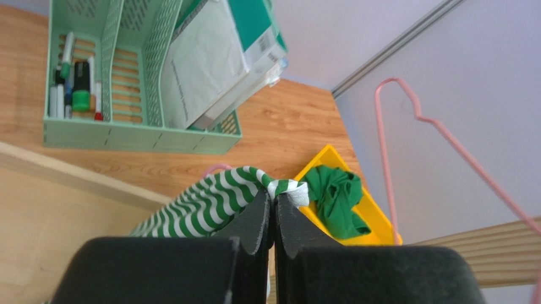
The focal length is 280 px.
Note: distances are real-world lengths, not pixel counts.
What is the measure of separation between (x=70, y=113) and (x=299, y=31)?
58.3cm

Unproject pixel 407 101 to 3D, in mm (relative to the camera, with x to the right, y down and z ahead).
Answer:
(437, -176, 896)

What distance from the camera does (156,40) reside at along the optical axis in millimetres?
535

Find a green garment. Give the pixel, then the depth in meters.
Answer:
(333, 199), 0.690 meters

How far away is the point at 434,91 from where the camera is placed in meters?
0.833

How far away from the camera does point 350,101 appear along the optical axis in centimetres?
106.5

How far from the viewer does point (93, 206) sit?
434 mm

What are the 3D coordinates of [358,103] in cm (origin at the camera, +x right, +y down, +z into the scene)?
(31.9, -19.5, 103.5)

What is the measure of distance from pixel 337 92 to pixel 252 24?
728 millimetres

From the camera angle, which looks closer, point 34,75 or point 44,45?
point 34,75

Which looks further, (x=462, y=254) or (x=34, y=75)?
(x=34, y=75)

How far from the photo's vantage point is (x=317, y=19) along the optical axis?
741 millimetres

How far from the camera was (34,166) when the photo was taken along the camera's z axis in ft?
1.258

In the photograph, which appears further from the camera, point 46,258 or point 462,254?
point 46,258

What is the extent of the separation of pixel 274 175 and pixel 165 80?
337mm

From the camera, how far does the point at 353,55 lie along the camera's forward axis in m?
0.933

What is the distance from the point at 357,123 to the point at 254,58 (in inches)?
28.16

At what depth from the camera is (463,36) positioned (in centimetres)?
77.8
